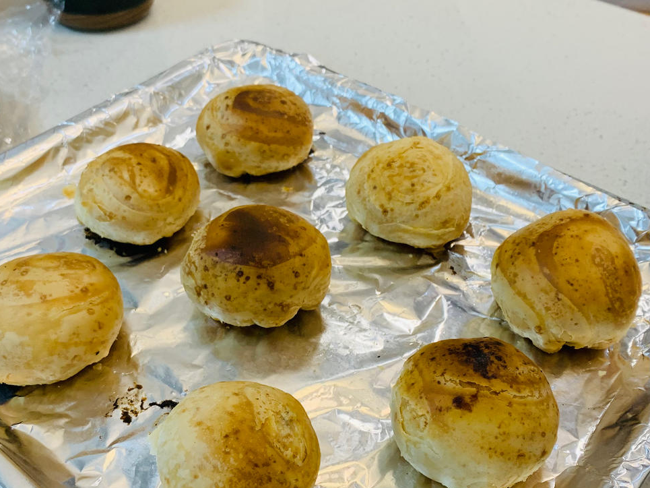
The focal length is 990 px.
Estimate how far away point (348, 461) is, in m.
0.43
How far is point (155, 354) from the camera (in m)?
0.47
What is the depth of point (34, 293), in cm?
44.0
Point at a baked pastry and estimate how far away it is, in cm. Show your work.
Position in the image: (238, 458)
Endpoints: (150, 435), (314, 479)
Span in the image = sqrt((314 - 150)^2 + (479 - 435)^2) = 170 px
Real span ≈ 6.7 cm
Distance from the camera = focal length * real span / span in the image = 990 * 6.7 / 170 = 39.0 cm
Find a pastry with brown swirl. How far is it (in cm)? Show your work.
Position in the image: (473, 416)
Endpoints: (396, 382), (551, 447)
Span in the image = sqrt((551 - 396)^2 + (447 - 382)^2) = 168 px
Real span ≈ 6.9 cm
Distance from the camera = focal length * real span / span in the image = 990 * 6.9 / 168 = 40.7 cm
